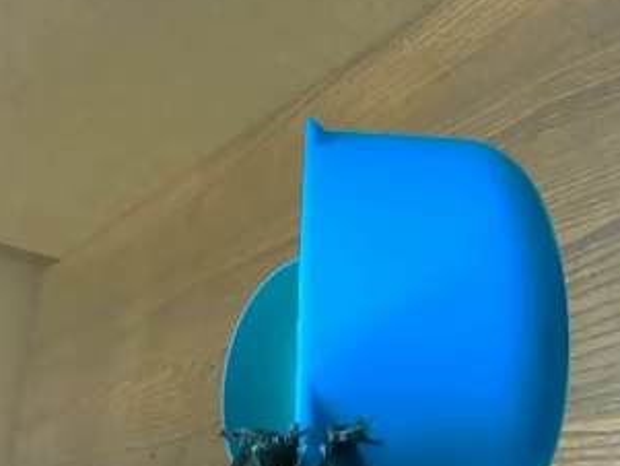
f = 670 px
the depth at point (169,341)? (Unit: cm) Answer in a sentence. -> The scene depth at point (169,341) is 77.8 centimeters.
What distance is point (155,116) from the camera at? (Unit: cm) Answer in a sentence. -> Looking through the camera, point (155,116) is about 75.2 centimeters away.
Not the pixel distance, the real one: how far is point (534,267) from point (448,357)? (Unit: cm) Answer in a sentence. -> Point (534,267) and point (448,357) are 2.2 centimeters apart.
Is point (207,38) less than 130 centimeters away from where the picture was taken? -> Yes.
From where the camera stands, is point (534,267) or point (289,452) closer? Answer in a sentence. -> Depth-wise, of point (534,267) and point (289,452), the nearer is point (289,452).
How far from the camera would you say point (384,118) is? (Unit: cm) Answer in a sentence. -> Point (384,118) sits 60.3 centimeters from the camera.
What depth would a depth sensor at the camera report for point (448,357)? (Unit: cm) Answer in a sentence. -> From the lens, point (448,357) is about 9.9 centimeters away.
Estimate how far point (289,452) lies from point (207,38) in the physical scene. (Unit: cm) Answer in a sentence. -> Point (207,38) and point (289,452) are 60.0 centimeters apart.
